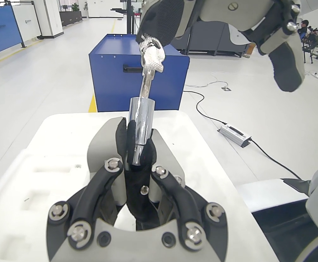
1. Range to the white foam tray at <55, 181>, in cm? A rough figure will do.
~32 cm
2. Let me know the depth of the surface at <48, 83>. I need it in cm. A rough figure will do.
~209 cm
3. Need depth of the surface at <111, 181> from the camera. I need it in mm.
~80 mm
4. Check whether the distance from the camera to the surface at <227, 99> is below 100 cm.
nope
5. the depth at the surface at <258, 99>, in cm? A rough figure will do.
~240 cm
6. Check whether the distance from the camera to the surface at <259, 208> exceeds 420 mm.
yep
